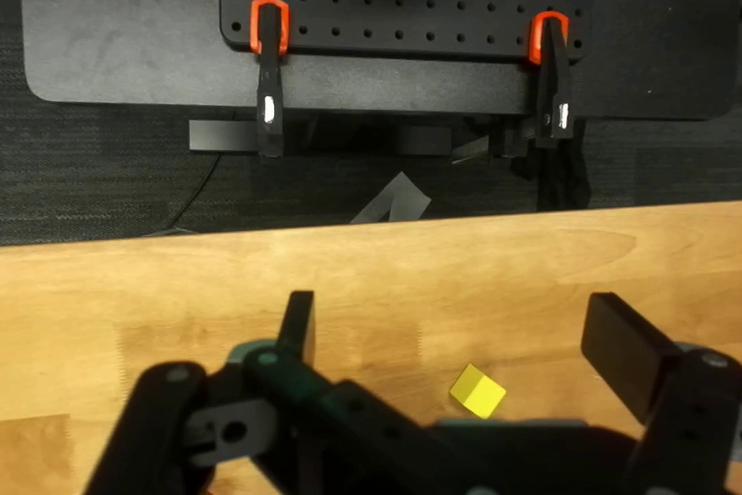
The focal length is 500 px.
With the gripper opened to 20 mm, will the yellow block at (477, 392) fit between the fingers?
nope

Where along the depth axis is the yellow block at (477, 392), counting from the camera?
approx. 0.460 m

